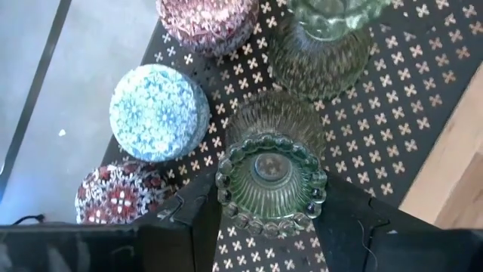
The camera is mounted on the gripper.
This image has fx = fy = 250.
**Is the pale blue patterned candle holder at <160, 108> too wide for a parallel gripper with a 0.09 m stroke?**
no

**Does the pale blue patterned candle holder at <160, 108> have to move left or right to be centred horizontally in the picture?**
right

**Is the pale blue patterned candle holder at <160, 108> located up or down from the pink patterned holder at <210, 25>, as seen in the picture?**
down

